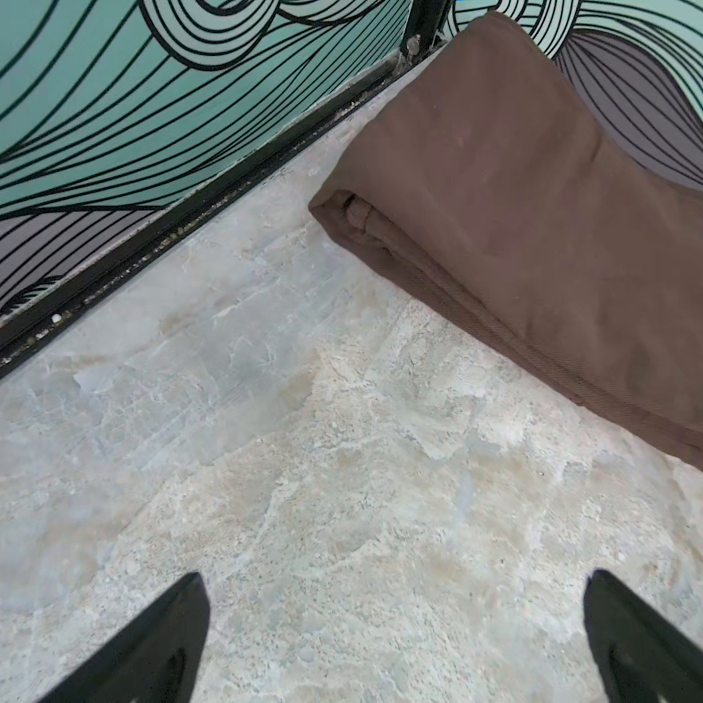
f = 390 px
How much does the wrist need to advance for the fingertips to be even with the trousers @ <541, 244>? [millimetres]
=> 241 millimetres in the pointing direction.
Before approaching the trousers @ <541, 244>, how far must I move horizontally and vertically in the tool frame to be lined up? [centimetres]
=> The gripper should go 11.4 centimetres to the right and 2.8 centimetres up.
